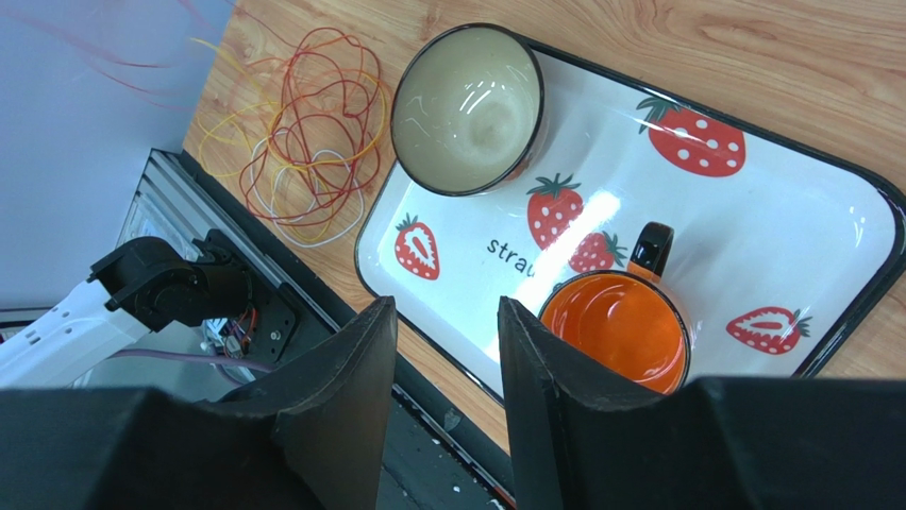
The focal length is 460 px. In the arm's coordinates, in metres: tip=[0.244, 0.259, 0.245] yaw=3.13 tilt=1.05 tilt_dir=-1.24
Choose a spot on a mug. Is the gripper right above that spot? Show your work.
Mug: pixel (611, 312)
Spot straight below the gripper: (584, 295)
Offset right in the picture ≈ 0.008 m
Offset up in the picture ≈ -0.014 m
Picture right, in the arm's axes = (cos(yaw), sin(yaw)) = (cos(3.13), sin(3.13)) = (-1.000, 0.012)
Picture up, in the arm's axes = (-sin(yaw), cos(yaw)) = (-0.012, -1.000)
Move = offset right × picture right + offset up × picture up = 0.008 × (-1.000, 0.012) + (-0.014) × (-0.012, -1.000) = (-0.008, 0.014) m
Goal = tip + move = (0.244, 0.259) + (-0.008, 0.014) = (0.236, 0.273) m
Distance to move = √((-0.008)² + 0.014²) = 0.016 m
Lined up (within 0.02 m)? 0.016 < 0.02, so yes
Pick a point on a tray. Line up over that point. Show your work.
Tray: pixel (785, 265)
Spot straight below the gripper: (584, 295)
Offset right in the picture ≈ 0.116 m
Offset up in the picture ≈ 0.019 m
Picture right, in the arm's axes = (cos(yaw), sin(yaw)) = (cos(3.13), sin(3.13)) = (-1.000, 0.012)
Picture up, in the arm's axes = (-sin(yaw), cos(yaw)) = (-0.012, -1.000)
Move = offset right × picture right + offset up × picture up = 0.116 × (-1.000, 0.012) + 0.019 × (-0.012, -1.000) = (-0.116, -0.018) m
Goal = tip + move = (0.244, 0.259) + (-0.116, -0.018) = (0.128, 0.241) m
Distance to move = √((-0.116)² + (-0.018)²) = 0.117 m
Already lined up (within 0.02 m)? 0.117 ≥ 0.02, so no
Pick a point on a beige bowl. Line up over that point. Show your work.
Beige bowl: pixel (470, 92)
Spot straight below the gripper: (584, 295)
Offset right in the picture ≈ -0.097 m
Offset up in the picture ≈ 0.169 m
Picture right, in the arm's axes = (cos(yaw), sin(yaw)) = (cos(3.13), sin(3.13)) = (-1.000, 0.012)
Picture up, in the arm's axes = (-sin(yaw), cos(yaw)) = (-0.012, -1.000)
Move = offset right × picture right + offset up × picture up = -0.097 × (-1.000, 0.012) + 0.169 × (-0.012, -1.000) = (0.095, -0.170) m
Goal = tip + move = (0.244, 0.259) + (0.095, -0.170) = (0.339, 0.089) m
Distance to move = √(0.095² + (-0.170)²) = 0.195 m
Already lined up (within 0.02 m)? 0.195 ≥ 0.02, so no
